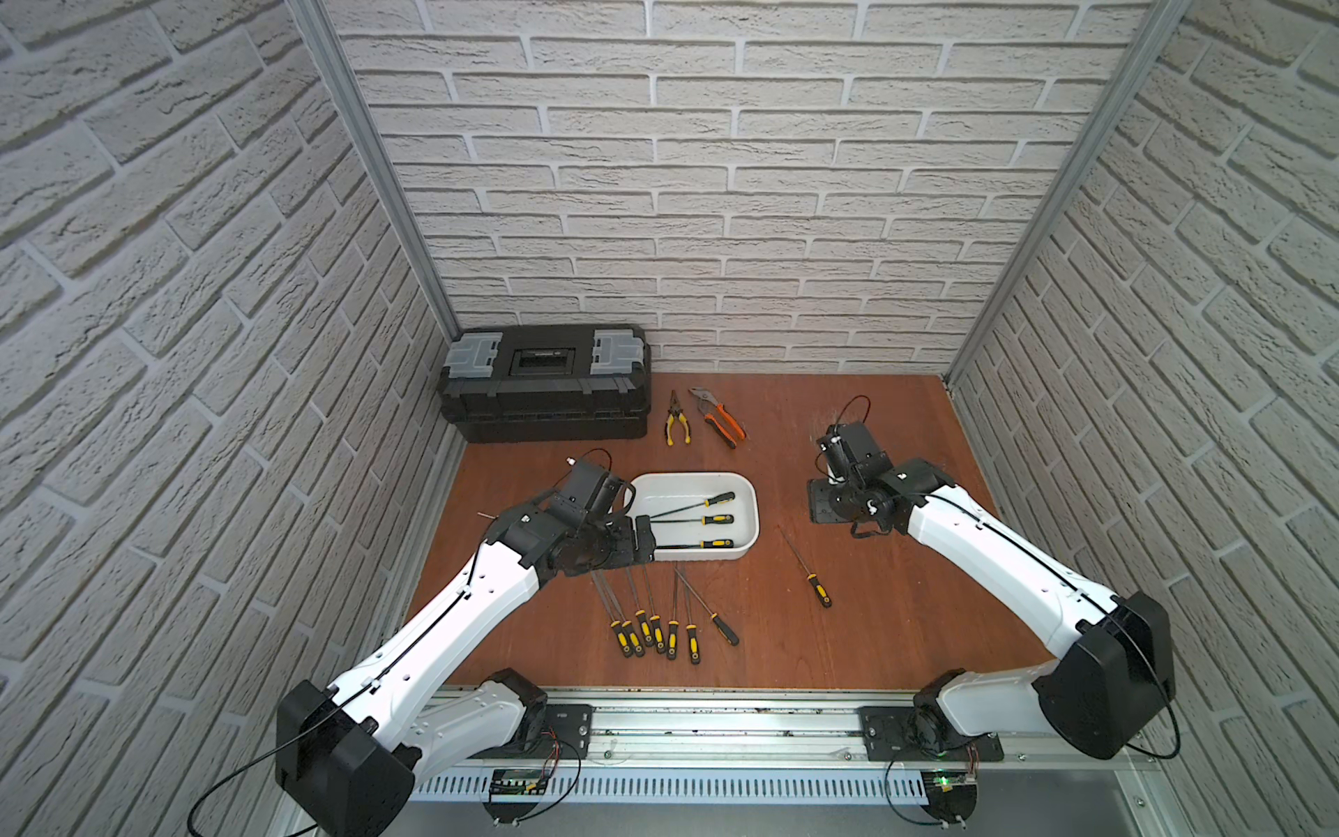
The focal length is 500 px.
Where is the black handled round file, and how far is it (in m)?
(730, 635), 0.840 m
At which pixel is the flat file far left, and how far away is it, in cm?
(618, 628), 85.0 cm
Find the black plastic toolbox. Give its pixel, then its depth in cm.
(591, 380), 97.9 cm
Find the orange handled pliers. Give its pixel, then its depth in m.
(709, 407), 1.160 m
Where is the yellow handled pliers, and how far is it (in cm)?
(674, 411), 114.4 cm
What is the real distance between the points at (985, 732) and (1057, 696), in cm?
19.7
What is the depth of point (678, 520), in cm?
99.5
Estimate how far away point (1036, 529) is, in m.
0.977
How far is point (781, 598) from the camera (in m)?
0.888
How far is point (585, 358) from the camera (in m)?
1.008
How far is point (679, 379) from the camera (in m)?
1.251
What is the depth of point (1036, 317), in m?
0.985
